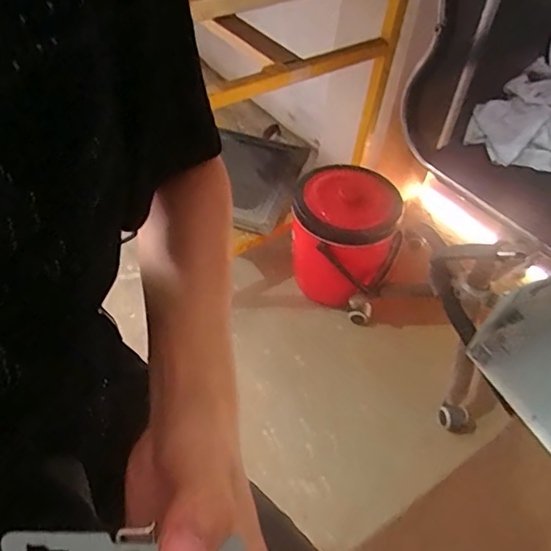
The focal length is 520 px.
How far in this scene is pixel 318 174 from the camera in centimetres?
122.2

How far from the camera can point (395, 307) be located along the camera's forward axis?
121.0cm

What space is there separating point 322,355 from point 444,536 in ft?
2.964

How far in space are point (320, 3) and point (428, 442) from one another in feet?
3.136

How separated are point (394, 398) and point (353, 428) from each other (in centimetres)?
12.0

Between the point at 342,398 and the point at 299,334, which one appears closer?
the point at 342,398

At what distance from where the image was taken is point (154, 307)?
13.47 inches

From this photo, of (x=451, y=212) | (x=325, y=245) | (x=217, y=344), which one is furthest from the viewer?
(x=451, y=212)

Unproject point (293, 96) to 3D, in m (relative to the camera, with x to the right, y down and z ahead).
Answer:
(0.058, -0.557, 1.626)

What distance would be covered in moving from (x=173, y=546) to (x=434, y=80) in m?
1.141

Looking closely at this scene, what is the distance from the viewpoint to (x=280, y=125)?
1.731 m

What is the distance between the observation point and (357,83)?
1168 mm

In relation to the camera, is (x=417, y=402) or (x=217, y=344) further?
(x=417, y=402)

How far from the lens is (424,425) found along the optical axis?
3.602 ft

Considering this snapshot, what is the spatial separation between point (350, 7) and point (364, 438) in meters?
0.904

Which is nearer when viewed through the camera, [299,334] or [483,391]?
[483,391]

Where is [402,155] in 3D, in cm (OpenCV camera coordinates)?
(33.5, -31.6, 137.4)

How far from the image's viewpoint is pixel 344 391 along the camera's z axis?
1.138 m

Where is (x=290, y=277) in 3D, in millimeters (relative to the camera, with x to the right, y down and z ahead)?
(37, 5, 1312)

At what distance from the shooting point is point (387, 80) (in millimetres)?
1104

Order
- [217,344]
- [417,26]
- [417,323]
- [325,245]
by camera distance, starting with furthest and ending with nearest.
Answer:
[417,323]
[325,245]
[417,26]
[217,344]

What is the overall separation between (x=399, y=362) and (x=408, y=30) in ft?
2.274

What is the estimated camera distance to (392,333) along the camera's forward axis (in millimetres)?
1242
